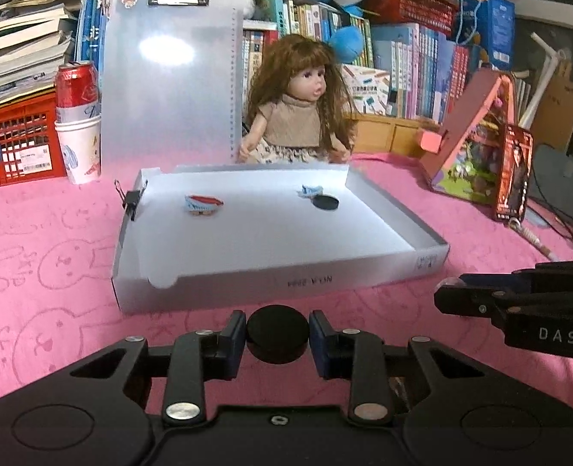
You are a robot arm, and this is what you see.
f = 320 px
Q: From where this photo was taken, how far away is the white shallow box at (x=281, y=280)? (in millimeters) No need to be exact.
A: 240 millimetres
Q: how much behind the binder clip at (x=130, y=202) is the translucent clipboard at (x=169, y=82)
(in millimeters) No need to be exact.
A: 135 millimetres
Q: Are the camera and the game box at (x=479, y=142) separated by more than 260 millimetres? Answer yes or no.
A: yes
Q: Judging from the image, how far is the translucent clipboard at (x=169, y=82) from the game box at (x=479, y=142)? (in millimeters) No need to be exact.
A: 524 millimetres
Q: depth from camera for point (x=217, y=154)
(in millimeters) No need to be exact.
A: 478 millimetres
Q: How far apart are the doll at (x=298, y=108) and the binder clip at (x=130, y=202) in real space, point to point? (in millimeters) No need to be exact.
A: 309 millimetres
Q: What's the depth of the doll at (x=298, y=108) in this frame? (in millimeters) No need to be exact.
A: 486 millimetres
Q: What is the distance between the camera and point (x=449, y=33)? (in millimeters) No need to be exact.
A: 611 millimetres
